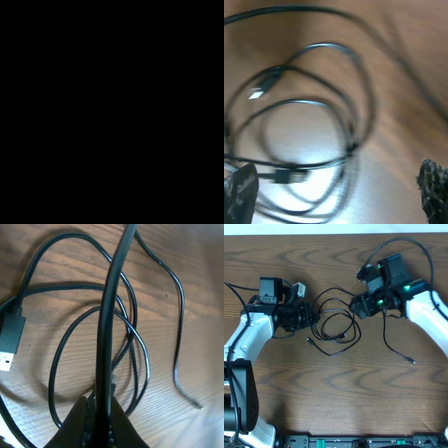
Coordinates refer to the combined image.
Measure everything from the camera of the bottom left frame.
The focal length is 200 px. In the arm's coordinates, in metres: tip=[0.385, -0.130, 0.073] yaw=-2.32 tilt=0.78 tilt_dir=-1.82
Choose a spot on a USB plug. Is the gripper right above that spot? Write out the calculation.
USB plug: at (8, 345)
Going straight down, the gripper lands at: (27, 369)
Offset right in the picture ≈ -0.016 m
Offset up in the picture ≈ 0.021 m
Picture right, in the arm's axes = (cos(yaw), sin(yaw)) = (cos(-2.32), sin(-2.32)) = (-0.681, -0.732)
Picture up, in the arm's axes = (-sin(yaw), cos(yaw)) = (0.732, -0.681)
Move = offset right × picture right + offset up × picture up = -0.016 × (-0.681, -0.732) + 0.021 × (0.732, -0.681) = (0.026, -0.003) m
Goal = tip + move = (0.385, -0.130) + (0.026, -0.003) = (0.411, -0.133) m
Distance to move = √(0.026² + (-0.003)²) = 0.026 m
Lined up (within 0.02 m)? 0.026 ≥ 0.02, so no
